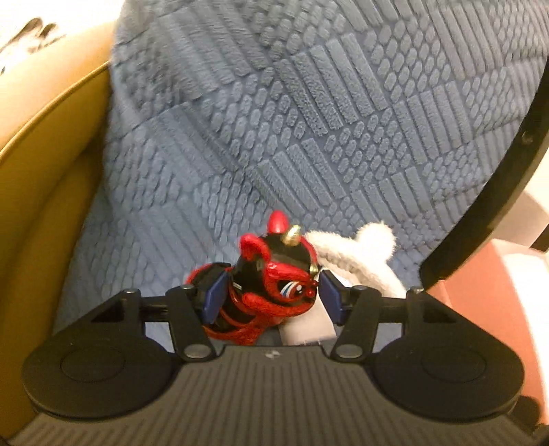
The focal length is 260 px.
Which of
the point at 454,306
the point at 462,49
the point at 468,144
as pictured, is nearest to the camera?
the point at 462,49

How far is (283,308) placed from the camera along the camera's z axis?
145mm

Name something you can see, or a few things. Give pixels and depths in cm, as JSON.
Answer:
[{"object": "blue textured cloth", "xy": [308, 120], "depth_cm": 16.5}]

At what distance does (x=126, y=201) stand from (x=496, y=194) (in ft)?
1.135

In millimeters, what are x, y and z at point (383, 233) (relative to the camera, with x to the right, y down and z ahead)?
(92, 12, 217)

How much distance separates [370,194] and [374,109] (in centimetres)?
7.4

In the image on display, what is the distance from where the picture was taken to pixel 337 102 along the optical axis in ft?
0.514

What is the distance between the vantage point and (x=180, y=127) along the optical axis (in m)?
0.155

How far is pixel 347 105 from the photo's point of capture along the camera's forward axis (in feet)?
0.519

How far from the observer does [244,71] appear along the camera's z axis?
0.456 feet

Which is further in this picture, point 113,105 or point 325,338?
point 325,338

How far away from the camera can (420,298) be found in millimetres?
89

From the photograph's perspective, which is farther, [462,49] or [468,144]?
[468,144]

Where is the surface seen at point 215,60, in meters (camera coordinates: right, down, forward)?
(-0.039, -0.097, 0.132)

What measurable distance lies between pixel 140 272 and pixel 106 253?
32 mm

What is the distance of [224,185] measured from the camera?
190mm

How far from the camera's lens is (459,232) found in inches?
9.76

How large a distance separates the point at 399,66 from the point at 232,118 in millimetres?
119
